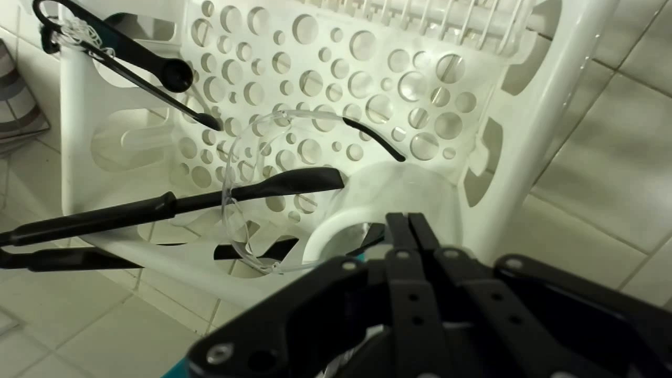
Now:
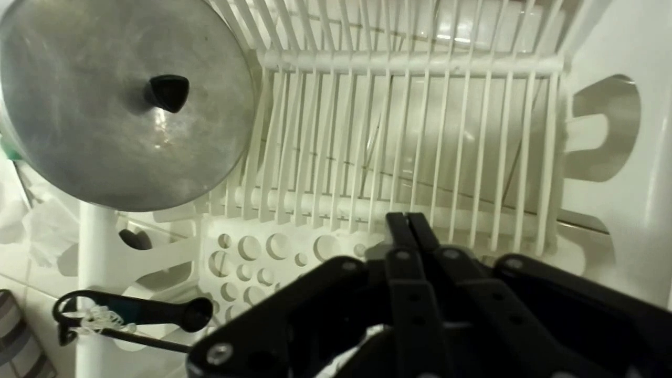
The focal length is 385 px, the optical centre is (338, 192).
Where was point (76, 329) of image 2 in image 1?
[59, 40]
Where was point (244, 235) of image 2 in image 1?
[227, 5]
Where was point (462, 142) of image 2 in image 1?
out of view
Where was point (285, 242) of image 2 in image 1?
[267, 18]
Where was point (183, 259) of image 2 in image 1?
[167, 17]
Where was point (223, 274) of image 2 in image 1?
[204, 44]
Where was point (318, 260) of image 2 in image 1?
[295, 40]
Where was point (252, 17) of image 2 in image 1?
out of view
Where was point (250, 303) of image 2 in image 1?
[227, 77]
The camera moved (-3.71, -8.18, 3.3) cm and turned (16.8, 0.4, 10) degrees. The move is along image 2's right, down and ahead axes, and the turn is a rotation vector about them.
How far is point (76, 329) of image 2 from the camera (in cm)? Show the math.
In image 1: (59, 40)
Lens distortion: small
With the camera's turn undone = (59, 40) rotated by (-16.8, -0.4, -10) degrees = (57, 206)
Disparity in y = 206 - 329 = -123 px
Pixels from centre = 206 - 192 = 14 px
Depth = (focal length * move down - pixels from centre * move ahead) / disparity = (385 * (-8.18) - 14 * 3.3) / (-123) = (-3149.3 - 46.2) / (-123) = -3195.5 / (-123) = 26.0 cm
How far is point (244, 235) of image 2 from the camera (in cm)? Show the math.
In image 1: (227, 5)
Lens distortion: small
With the camera's turn undone = (227, 5) rotated by (-16.8, -0.4, -10) degrees = (214, 149)
Disparity in y = 149 - 235 = -86 px
Pixels from centre = 149 - 192 = -43 px
Depth = (focal length * move down - pixels from centre * move ahead) / disparity = (385 * (-8.18) - (-43) * 3.3) / (-86) = (-3149.3 - (-141.9)) / (-86) = -3007.4 / (-86) = 35.0 cm
